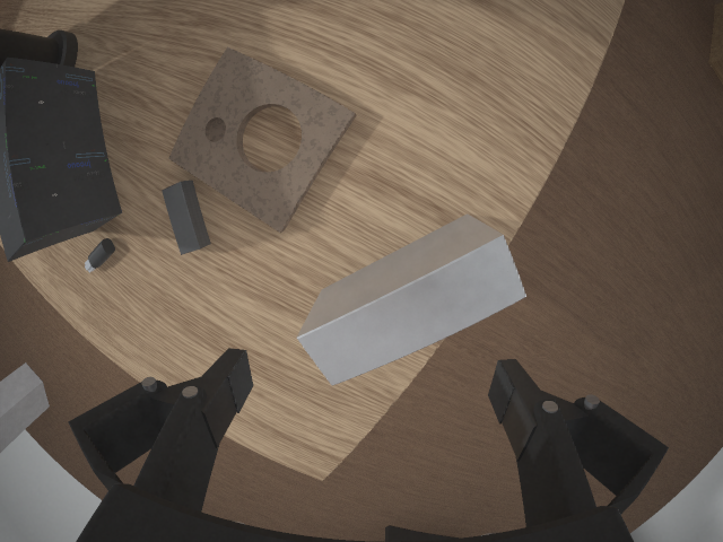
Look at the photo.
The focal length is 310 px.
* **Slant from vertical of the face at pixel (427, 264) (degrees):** 0
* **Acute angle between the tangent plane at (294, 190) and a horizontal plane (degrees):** 0
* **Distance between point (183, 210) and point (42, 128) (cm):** 15.1
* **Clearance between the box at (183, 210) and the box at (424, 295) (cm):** 9.5
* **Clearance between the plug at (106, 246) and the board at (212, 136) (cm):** 11.4
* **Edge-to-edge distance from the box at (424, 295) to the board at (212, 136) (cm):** 5.1
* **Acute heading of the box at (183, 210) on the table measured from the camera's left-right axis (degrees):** 76
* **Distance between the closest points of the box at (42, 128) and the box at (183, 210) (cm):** 6.9
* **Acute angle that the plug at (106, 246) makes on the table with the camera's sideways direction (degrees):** 27
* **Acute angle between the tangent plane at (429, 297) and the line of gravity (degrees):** 90
